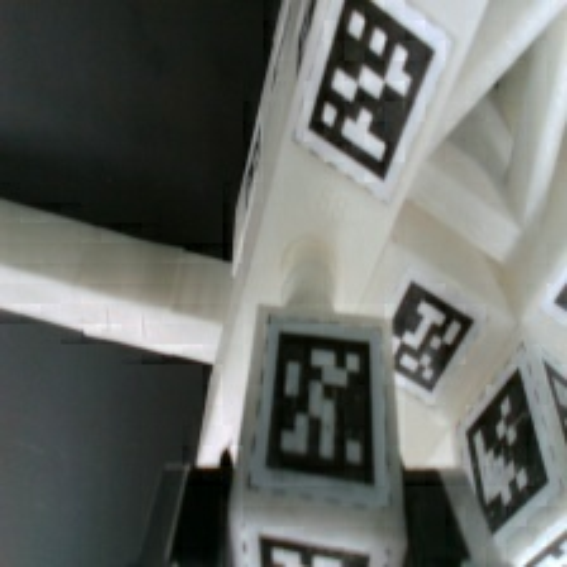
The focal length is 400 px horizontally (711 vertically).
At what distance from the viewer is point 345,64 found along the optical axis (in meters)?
0.086

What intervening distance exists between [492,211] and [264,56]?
11.7 centimetres

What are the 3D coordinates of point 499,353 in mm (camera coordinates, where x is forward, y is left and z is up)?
(112, -60, -12)

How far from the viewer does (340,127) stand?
92 millimetres

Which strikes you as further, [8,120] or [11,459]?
[11,459]

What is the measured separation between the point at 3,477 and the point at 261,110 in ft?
1.034

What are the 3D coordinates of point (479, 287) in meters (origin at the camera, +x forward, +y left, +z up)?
(0.108, -0.052, -0.001)

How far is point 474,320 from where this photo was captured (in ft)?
0.361

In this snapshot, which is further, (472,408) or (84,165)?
(84,165)

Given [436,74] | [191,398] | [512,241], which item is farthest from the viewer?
[191,398]

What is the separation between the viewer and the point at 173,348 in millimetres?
223

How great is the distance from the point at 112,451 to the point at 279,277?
0.860 ft

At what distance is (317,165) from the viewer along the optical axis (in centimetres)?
9.6

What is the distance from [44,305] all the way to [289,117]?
0.183 meters

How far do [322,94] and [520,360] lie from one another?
0.068m

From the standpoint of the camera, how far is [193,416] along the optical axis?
0.294 metres

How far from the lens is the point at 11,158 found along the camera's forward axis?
0.727 ft

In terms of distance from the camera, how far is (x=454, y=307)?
0.109 m

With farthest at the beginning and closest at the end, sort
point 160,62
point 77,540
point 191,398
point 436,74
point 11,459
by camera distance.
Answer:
point 77,540 > point 11,459 > point 191,398 > point 160,62 > point 436,74

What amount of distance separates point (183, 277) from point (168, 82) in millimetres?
60

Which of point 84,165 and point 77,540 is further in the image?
point 77,540

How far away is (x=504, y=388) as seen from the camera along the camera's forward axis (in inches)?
4.35

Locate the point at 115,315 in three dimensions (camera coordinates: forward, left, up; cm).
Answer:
(21.6, 9.3, -1.1)
